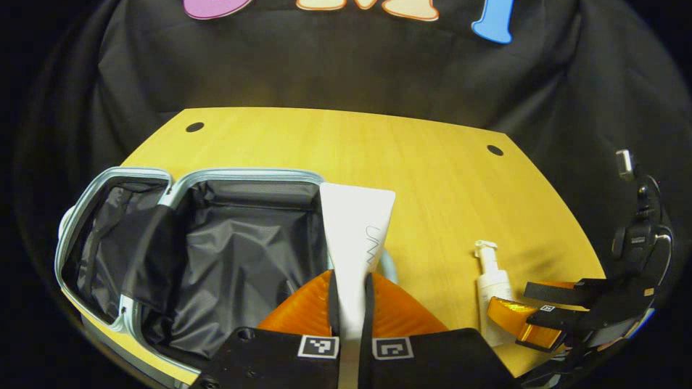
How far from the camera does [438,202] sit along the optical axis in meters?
0.399

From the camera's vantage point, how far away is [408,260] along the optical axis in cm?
30.9

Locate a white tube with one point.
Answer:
(356, 229)

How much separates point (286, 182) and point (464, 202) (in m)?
0.324

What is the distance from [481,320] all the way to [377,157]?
1.318 ft

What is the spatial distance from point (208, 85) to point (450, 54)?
2.283ft

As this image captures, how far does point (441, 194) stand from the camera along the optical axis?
41.5cm

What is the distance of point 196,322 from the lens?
18.9 cm

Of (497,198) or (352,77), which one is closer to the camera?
(497,198)

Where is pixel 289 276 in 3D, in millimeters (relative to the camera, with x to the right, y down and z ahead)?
(-69, 113, 259)

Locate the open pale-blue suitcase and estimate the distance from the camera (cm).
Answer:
[236, 179], 29.4 cm

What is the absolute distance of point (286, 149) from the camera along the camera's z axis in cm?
48.6

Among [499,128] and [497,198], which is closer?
[497,198]

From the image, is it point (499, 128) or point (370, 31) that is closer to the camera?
point (370, 31)

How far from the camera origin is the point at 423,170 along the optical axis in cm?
46.7

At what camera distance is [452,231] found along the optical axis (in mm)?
350

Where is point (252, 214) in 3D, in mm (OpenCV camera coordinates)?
(-133, 34, 313)

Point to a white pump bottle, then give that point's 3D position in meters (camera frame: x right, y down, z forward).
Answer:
(493, 287), at (0.190, 0.143, 0.237)

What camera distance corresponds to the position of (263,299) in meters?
0.234

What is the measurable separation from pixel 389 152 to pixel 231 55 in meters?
0.517
